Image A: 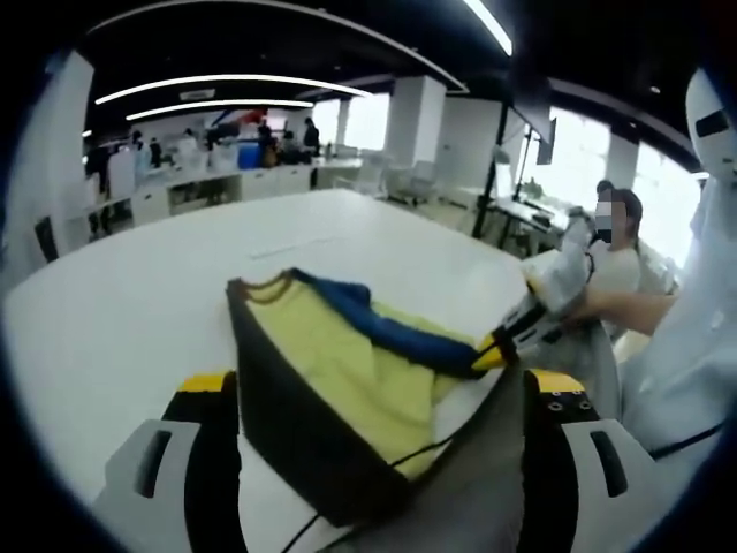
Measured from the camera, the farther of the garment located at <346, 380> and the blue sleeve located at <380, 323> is the blue sleeve.
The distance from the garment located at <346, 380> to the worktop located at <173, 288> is forty-four centimetres.
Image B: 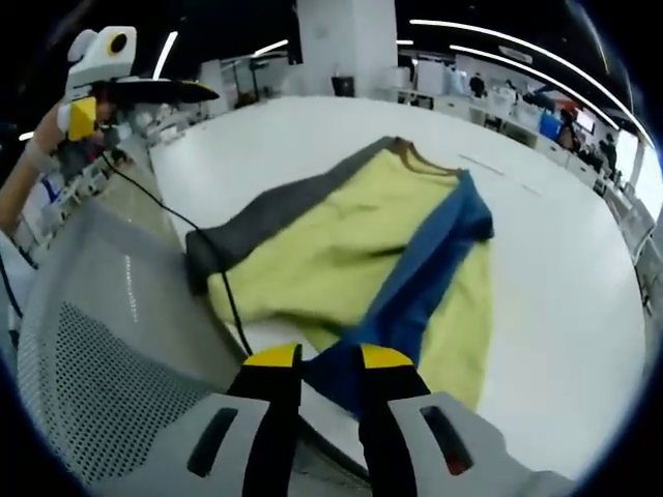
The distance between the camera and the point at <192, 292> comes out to twenty-one centimetres.
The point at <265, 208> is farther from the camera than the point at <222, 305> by ten centimetres.
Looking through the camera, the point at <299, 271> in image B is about twenty-one centimetres away.
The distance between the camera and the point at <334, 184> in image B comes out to thirty centimetres.
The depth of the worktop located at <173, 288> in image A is forty centimetres.
